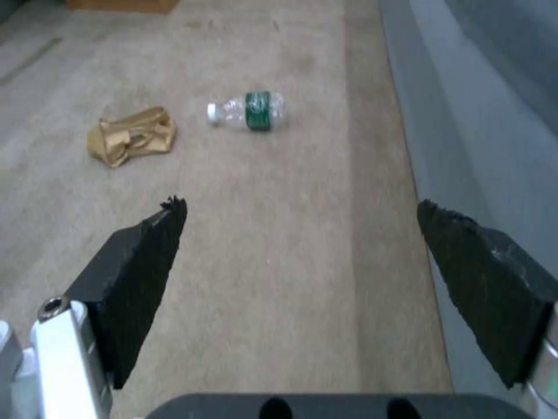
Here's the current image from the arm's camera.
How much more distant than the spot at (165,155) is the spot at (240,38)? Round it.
~32 centimetres
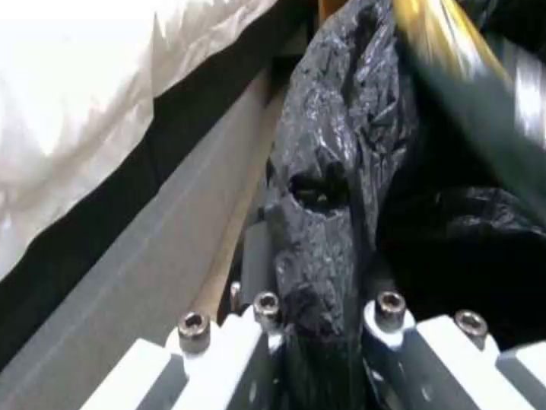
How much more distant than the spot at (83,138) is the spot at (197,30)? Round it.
~19 centimetres
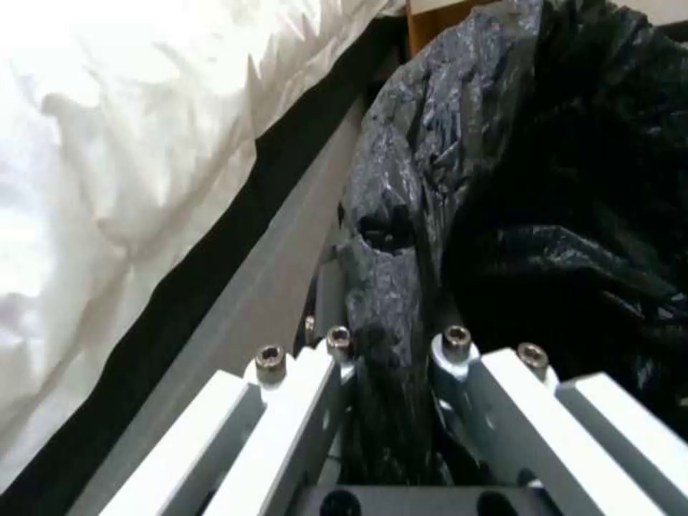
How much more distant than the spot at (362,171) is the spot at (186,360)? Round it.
~35 centimetres
